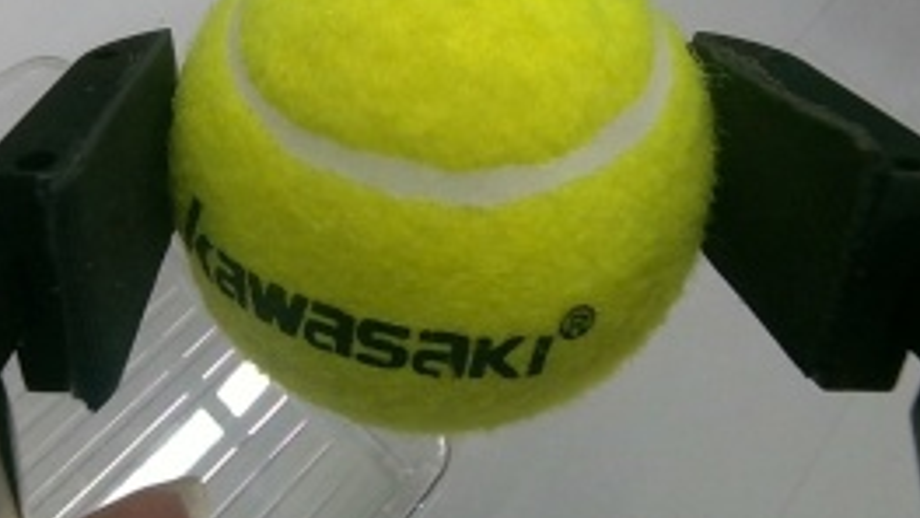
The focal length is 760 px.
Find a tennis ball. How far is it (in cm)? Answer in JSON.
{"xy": [439, 138], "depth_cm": 8.0}
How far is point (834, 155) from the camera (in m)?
0.08
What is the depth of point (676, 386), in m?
0.26
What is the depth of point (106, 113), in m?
0.09
